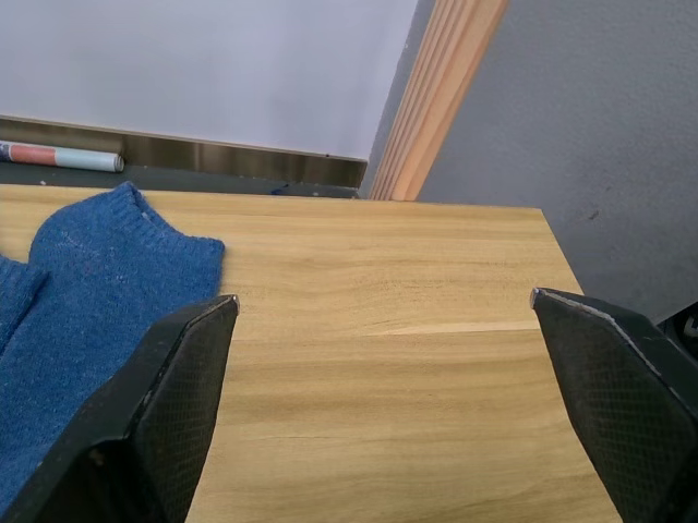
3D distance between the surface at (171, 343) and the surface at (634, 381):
7.7 centimetres
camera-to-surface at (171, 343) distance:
7.2 centimetres
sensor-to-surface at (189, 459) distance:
7.2 centimetres
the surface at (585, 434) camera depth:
8.3 centimetres
